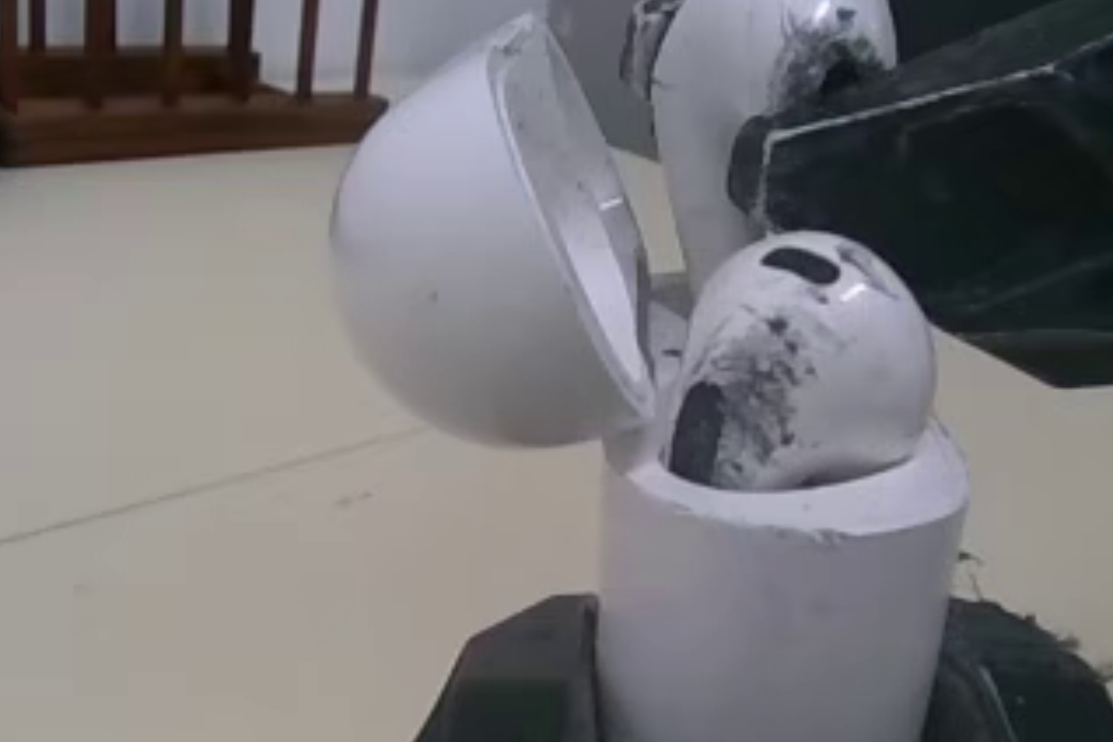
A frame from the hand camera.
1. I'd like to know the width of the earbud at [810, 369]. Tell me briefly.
About 13 millimetres across.
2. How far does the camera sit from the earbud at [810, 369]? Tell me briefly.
Its depth is about 71 millimetres.
